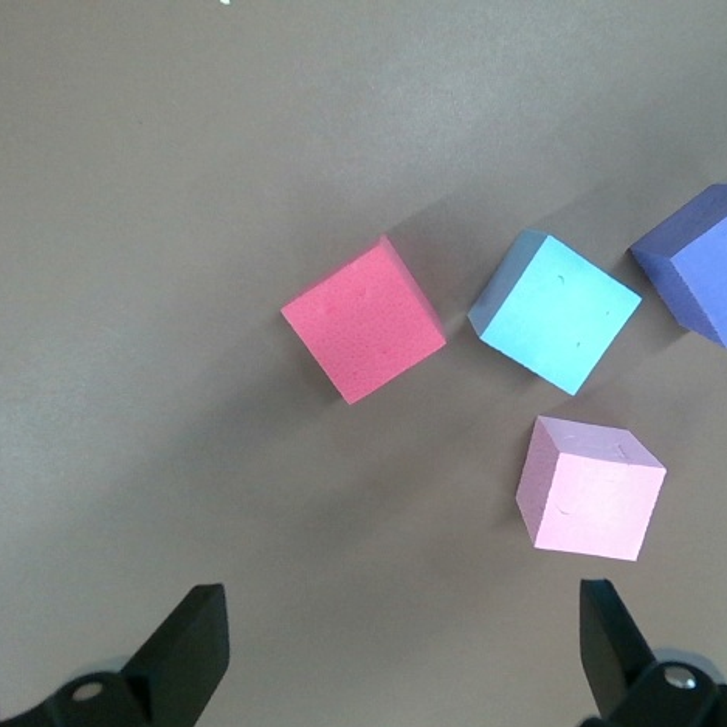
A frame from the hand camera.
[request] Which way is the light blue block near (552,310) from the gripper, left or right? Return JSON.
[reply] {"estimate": "right"}
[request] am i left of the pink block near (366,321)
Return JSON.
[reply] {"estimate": false}
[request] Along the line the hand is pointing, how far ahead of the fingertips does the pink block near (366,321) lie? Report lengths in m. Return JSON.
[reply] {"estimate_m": 0.141}
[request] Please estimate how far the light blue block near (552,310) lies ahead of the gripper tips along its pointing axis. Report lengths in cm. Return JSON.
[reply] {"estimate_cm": 14.5}
